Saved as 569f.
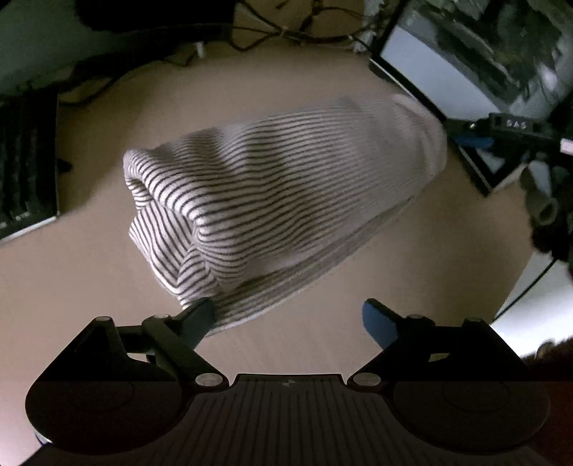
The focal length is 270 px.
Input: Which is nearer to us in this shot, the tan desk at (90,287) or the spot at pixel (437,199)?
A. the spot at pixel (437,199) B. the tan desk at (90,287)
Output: B
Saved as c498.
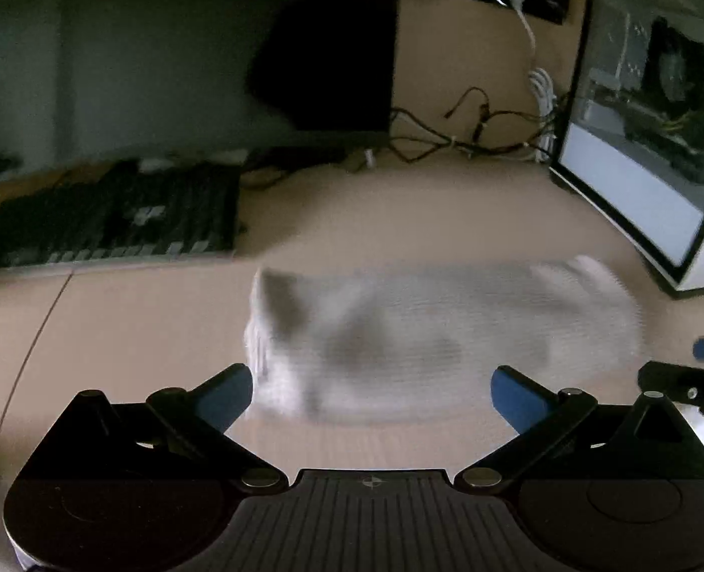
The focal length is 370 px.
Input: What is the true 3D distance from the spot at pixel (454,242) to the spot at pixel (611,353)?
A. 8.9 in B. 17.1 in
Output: A
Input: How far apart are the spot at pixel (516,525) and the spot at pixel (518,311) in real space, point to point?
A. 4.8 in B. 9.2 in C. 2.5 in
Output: B
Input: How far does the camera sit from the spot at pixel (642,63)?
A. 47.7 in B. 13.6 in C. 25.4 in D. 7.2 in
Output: B
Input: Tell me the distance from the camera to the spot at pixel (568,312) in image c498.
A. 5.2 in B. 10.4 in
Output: B
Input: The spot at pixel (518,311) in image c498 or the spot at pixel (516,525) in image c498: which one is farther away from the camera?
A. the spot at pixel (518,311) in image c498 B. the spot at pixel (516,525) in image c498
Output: A
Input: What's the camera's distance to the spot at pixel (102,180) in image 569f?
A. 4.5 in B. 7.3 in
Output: B
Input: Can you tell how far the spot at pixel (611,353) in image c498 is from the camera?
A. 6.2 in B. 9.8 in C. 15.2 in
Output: B
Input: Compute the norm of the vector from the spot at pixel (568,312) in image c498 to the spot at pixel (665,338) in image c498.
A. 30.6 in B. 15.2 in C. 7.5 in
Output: C
